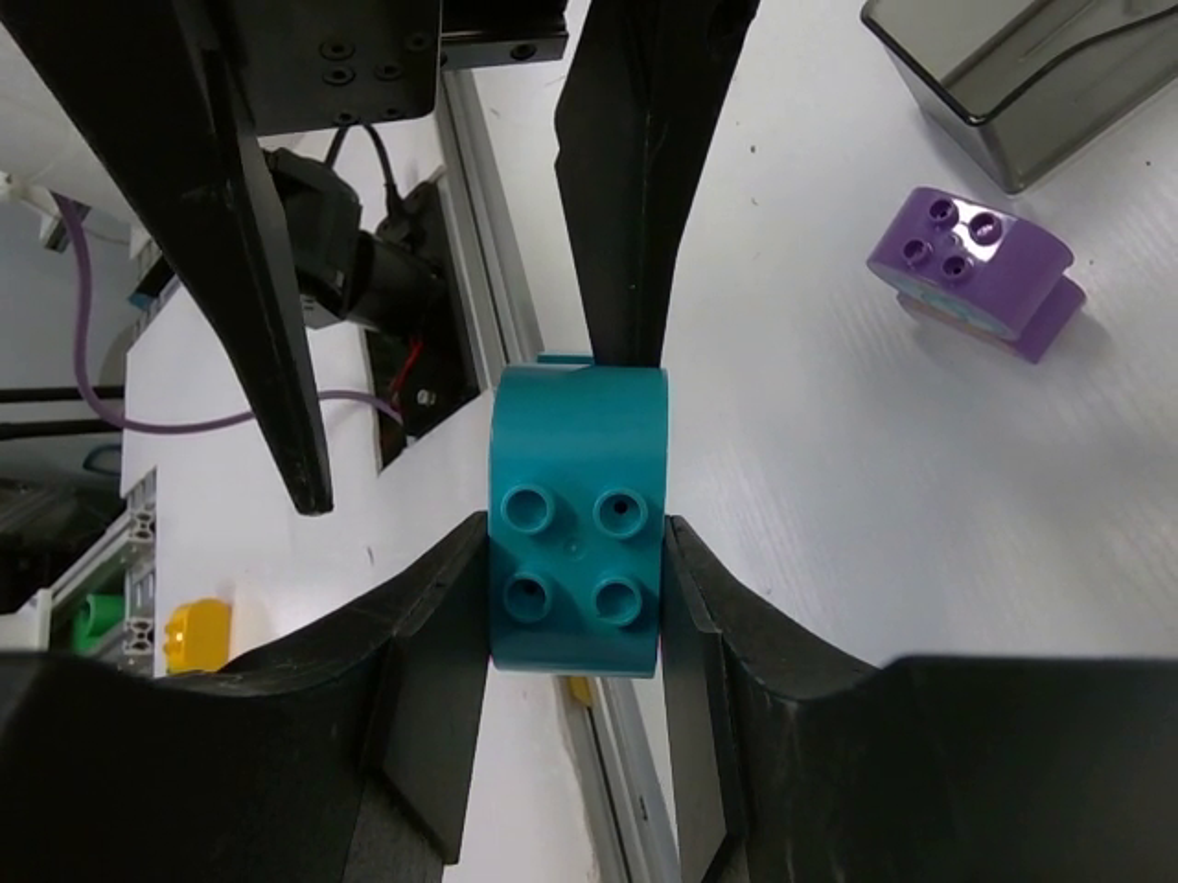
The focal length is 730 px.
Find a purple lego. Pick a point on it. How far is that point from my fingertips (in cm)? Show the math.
Where the fingertips would meet: pixel (576, 529), depth ≈ 14.9 cm
Purple lego: pixel (967, 265), depth ≈ 24.2 cm
Ahead = object depth − fingertip depth = 24.2 − 14.9 = 9.3 cm
Right of the fingertips ≈ 12.8 cm
Down from the fingertips ≈ -7.7 cm
Total distance = √(ahead² + right² + down²) = √(9.3² + 12.8² + (-7.7)²) = 17.6 cm
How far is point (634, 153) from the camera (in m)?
0.122
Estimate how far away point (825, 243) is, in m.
0.344
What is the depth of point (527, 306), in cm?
46.8
